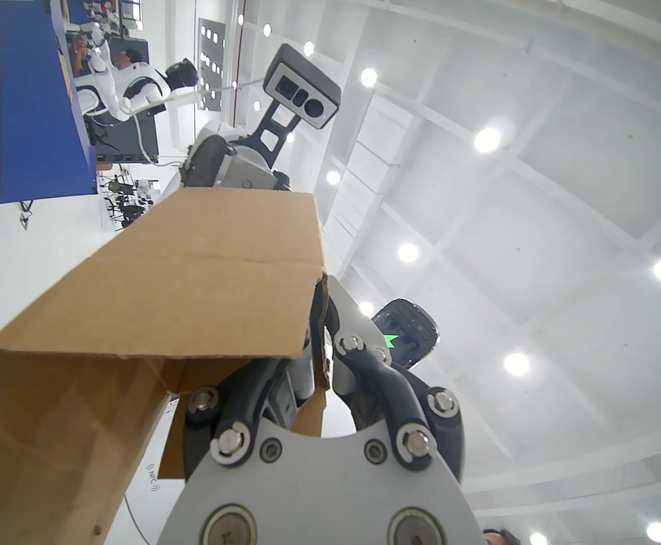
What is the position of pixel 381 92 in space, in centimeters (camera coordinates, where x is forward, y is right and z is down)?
(753.8, 186.3, -589.2)

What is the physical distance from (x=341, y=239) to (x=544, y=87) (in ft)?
22.289

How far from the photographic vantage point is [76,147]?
2.602ft

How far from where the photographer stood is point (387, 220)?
8.712 metres

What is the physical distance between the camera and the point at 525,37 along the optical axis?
15.267 ft

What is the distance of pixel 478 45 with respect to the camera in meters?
5.492

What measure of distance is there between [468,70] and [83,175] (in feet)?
27.580

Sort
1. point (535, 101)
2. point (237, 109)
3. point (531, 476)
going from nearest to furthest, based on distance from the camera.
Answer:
point (535, 101) → point (531, 476) → point (237, 109)

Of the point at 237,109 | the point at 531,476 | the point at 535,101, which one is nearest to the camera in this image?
the point at 535,101

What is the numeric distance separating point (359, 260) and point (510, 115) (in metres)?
6.148

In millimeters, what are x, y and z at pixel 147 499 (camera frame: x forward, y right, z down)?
(328, -254, 320)

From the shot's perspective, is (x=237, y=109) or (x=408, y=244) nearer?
(x=408, y=244)

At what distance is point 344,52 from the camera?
7545 millimetres

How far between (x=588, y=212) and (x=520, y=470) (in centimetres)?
758.3

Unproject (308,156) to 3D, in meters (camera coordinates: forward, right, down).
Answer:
(9.731, -0.558, -4.896)

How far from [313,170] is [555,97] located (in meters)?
7.228

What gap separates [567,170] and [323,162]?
6.931m

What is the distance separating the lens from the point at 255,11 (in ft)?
31.112

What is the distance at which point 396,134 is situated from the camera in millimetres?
7567

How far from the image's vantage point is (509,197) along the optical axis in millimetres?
6145

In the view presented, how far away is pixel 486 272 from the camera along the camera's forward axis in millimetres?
6920

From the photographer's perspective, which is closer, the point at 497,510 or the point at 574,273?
the point at 574,273

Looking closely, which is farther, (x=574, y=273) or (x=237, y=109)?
(x=237, y=109)
